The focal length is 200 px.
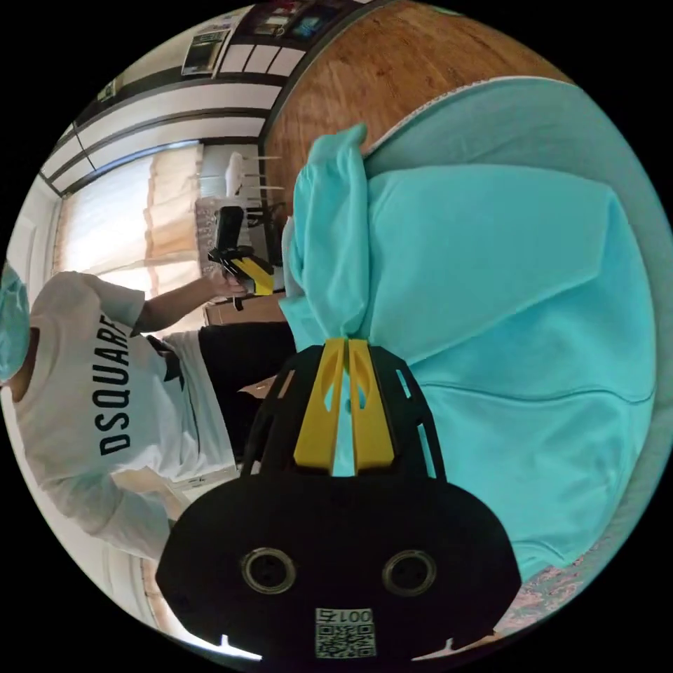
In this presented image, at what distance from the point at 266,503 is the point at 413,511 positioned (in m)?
0.040

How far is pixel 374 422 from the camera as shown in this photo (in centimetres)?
7.1

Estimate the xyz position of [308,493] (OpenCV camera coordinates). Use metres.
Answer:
(-0.009, 0.041, 0.045)

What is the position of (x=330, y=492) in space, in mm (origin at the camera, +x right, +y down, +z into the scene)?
(-2, 41, 46)

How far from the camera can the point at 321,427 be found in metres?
0.070

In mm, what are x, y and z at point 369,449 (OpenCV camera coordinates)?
(11, 36, 63)

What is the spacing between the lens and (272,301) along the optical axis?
70.36 inches

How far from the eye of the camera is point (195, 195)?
1.428m

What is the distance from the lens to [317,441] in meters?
0.065

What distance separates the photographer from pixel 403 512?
40 mm

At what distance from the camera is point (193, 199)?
56.33 inches

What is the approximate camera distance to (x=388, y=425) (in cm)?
7.0

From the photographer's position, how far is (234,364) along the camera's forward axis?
50.3 centimetres

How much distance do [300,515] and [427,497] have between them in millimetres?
36

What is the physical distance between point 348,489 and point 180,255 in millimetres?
2368

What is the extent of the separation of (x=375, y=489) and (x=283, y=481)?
2.6 cm

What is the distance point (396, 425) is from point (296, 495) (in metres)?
0.043
